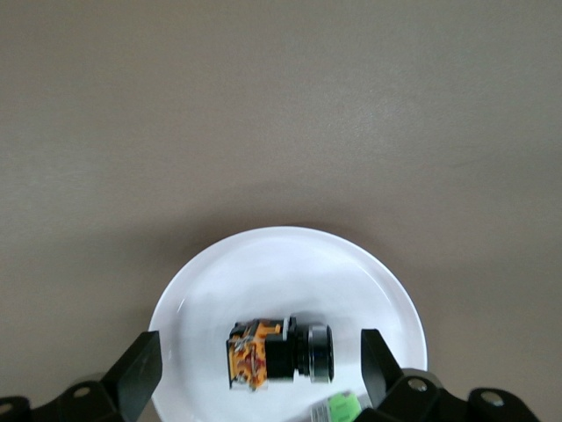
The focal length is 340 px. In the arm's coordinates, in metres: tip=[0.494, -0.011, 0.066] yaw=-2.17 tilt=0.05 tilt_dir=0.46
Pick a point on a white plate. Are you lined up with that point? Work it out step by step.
White plate: at (272, 272)
Spot straight below the gripper: (270, 290)
Offset right in the image ≈ 0.002 m
Offset up in the image ≈ 0.013 m
Image right, in the arm's axes = (cos(yaw), sin(yaw)) = (cos(-2.17), sin(-2.17)) = (-0.564, -0.826)
Image up, in the arm's axes = (-sin(yaw), cos(yaw)) = (0.826, -0.564)
Move = offset right · image right + offset up · image up = 0.002 · (-0.564, -0.826) + 0.013 · (0.826, -0.564) = (0.010, -0.009) m
Goal = tip + move = (0.494, -0.011) + (0.010, -0.009) = (0.504, -0.020) m
Length of the move = √(0.010² + (-0.009)²) = 0.013 m
Lined up (within 0.02 m)? 0.013 < 0.02, so yes
